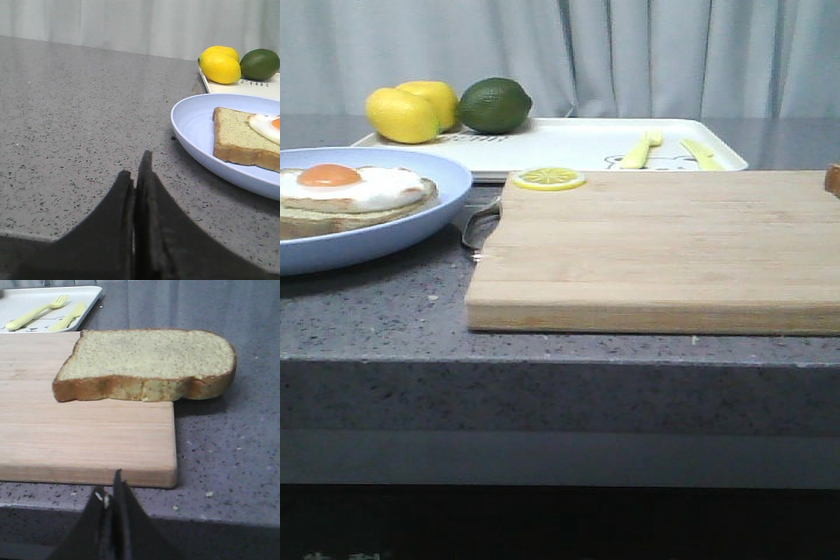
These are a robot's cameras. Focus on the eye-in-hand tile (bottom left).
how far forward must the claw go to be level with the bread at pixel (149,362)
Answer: Looks like 15.8 cm.
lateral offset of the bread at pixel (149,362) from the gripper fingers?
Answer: Just about 3.1 cm to the right.
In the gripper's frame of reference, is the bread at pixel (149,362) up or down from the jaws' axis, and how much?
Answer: Nudge it 2.8 cm up.
